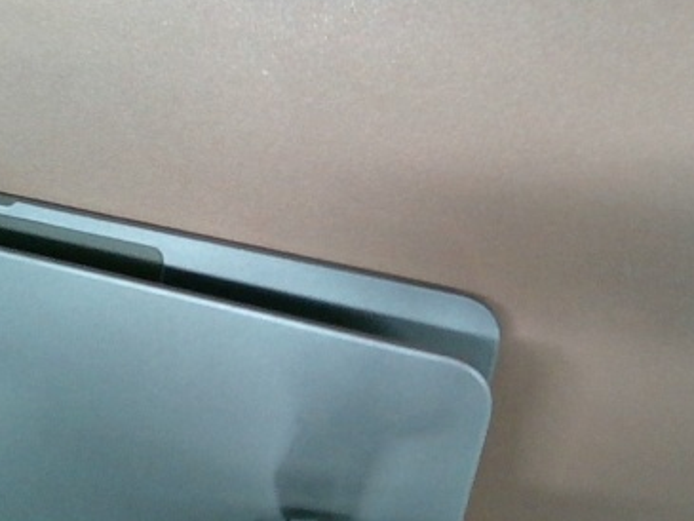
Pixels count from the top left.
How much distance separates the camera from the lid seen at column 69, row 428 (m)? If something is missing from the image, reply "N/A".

0.183 meters

